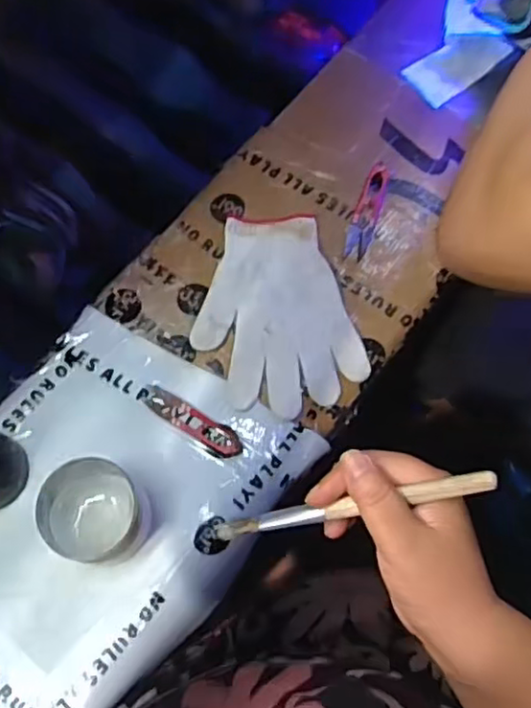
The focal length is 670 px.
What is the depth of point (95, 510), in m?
0.531
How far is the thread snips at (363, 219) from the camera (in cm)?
64.2
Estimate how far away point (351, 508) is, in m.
0.365
